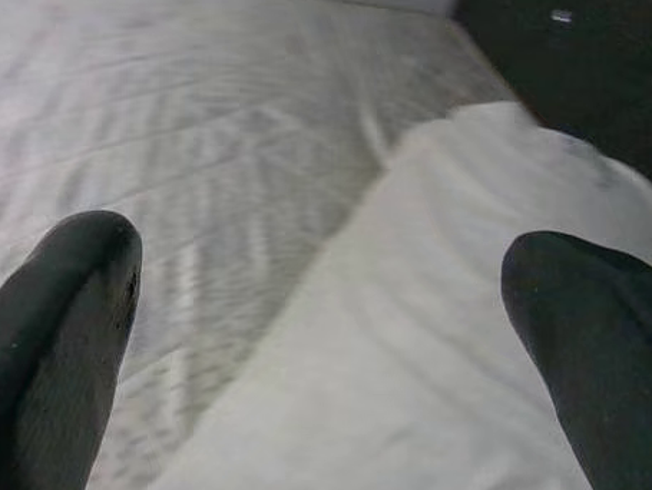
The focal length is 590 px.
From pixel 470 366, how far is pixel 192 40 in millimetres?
819

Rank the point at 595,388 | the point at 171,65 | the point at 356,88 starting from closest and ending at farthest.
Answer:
the point at 595,388 < the point at 171,65 < the point at 356,88

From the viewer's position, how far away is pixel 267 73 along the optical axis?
0.956m

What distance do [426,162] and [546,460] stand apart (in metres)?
0.310

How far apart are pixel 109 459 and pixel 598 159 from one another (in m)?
0.565

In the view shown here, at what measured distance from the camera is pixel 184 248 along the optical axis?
0.609 m

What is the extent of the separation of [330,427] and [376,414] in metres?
0.029

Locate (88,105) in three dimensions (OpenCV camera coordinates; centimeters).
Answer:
(-32.2, -19.0, 76.9)

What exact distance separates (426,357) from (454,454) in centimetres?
6.1

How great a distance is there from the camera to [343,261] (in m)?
0.461

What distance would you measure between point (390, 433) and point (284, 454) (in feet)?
0.210

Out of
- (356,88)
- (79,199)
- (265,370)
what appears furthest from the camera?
(356,88)

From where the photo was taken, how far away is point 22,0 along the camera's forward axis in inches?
37.91

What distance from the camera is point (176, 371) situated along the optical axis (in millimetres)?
497

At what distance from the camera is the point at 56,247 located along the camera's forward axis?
0.080 meters

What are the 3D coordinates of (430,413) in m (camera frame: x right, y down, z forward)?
(0.062, 0.100, 0.356)

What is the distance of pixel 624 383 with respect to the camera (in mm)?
75

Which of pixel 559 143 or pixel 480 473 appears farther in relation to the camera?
pixel 559 143

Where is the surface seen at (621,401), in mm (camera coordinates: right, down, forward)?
(37, 20, 76)

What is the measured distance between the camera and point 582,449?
0.283 feet

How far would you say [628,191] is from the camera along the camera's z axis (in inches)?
24.36

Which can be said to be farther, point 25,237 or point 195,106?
point 195,106

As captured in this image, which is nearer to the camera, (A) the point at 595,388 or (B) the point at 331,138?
(A) the point at 595,388
